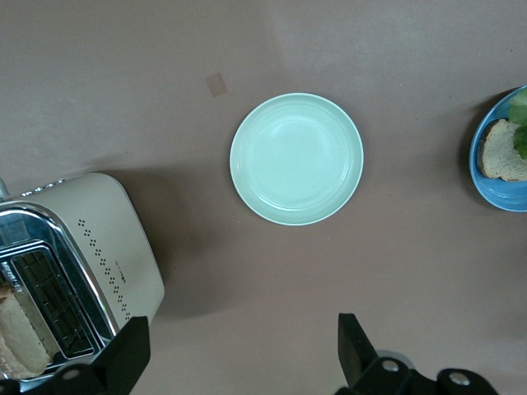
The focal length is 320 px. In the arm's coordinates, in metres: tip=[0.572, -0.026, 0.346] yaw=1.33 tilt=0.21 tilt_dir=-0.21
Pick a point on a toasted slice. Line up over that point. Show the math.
Toasted slice: at (16, 341)
Where the gripper would land: (257, 174)
Offset right in the image ≈ -0.257 m
Offset up in the image ≈ -0.128 m
Image right, in the arm's axes = (cos(yaw), sin(yaw)) = (cos(1.33), sin(1.33)) = (0.238, 0.971)
Image up, in the arm's axes = (-sin(yaw), cos(yaw)) = (-0.971, 0.238)
Move = offset right × image right + offset up × image up = -0.257 × (0.238, 0.971) + (-0.128) × (-0.971, 0.238) = (0.063, -0.280) m
New position = tip + move = (0.572, -0.026) + (0.063, -0.280) = (0.635, -0.306) m
Distance to move = √(0.063² + (-0.280)²) = 0.287 m
Lined up to begin with (within 0.02 m)? 0.287 ≥ 0.02, so no
